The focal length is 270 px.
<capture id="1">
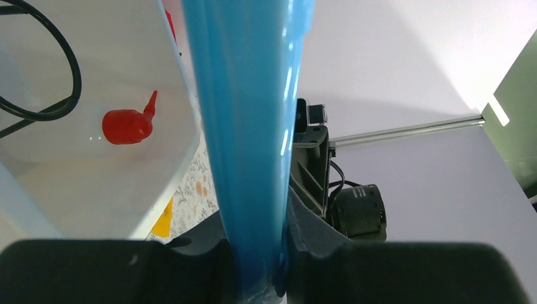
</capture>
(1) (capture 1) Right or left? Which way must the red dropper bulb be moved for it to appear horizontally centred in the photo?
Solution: Right.
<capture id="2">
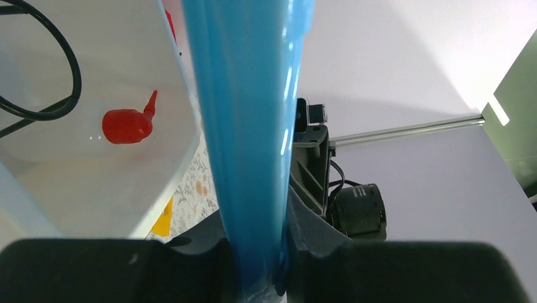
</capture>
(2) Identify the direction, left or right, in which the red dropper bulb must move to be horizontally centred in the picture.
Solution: Right.
